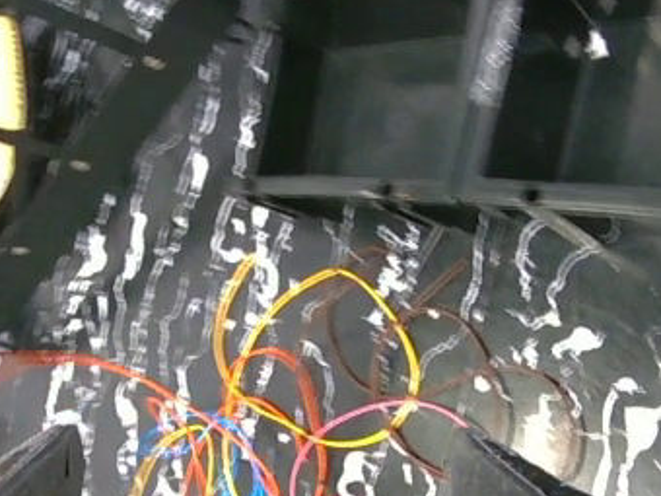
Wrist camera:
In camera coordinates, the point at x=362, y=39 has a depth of 0.479 metres.
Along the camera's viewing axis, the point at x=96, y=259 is 0.621 metres out.
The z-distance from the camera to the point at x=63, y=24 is 0.465 metres.
